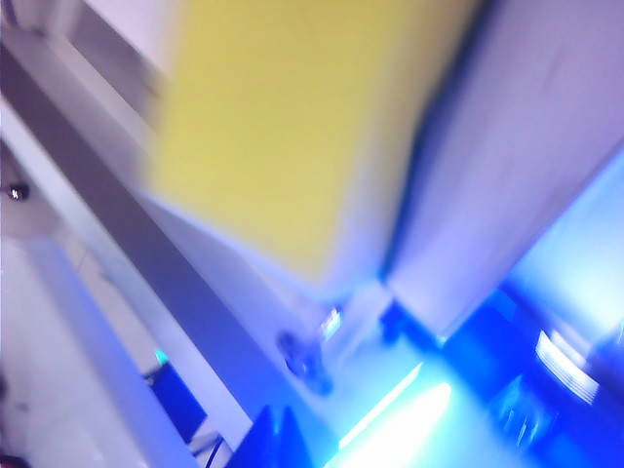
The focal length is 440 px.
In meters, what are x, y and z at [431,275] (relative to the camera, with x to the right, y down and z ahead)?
(0.029, 0.011, 0.113)

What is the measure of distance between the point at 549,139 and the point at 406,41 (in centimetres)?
3.9

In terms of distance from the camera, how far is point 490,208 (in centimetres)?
10.2

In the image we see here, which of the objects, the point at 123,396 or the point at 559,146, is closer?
the point at 559,146

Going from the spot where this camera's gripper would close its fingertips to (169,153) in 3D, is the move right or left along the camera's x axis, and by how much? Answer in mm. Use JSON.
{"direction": "left", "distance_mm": 30}

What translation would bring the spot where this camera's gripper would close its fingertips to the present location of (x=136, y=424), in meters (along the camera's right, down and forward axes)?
(-0.073, 0.050, 0.107)

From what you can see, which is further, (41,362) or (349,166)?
(41,362)

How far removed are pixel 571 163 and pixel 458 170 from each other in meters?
0.02

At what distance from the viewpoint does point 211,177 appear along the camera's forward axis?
10.9cm

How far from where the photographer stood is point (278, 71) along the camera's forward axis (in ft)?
0.29

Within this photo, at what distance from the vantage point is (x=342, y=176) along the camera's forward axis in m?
0.09

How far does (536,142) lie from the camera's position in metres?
0.10

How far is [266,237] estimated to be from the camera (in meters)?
0.10

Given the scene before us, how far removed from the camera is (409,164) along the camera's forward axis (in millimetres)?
105

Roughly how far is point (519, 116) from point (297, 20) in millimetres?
51

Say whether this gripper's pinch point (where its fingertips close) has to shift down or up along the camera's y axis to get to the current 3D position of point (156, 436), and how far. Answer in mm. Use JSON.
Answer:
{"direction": "down", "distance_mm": 56}

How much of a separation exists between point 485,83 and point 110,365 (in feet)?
0.68

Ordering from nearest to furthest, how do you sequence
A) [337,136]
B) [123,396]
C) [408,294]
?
[337,136] < [408,294] < [123,396]

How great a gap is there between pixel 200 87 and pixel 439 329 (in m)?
0.08

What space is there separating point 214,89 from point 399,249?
0.06 meters

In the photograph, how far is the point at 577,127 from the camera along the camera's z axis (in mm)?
90

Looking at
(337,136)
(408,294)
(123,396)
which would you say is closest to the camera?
(337,136)

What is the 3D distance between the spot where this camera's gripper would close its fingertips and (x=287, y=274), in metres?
0.03

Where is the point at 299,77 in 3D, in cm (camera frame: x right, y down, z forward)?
(-0.3, -3.0, 8.7)

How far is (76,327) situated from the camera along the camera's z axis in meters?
0.22

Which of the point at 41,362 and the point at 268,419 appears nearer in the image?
the point at 268,419

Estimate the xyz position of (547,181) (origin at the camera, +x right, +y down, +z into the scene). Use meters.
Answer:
(0.049, -0.011, 0.096)
